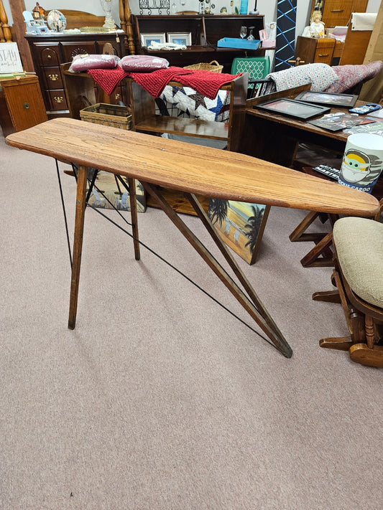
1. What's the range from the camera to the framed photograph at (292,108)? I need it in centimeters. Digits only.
229.9
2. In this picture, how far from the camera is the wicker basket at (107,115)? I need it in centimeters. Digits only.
241.7
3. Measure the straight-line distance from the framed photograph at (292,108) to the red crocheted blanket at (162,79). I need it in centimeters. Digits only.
77.8
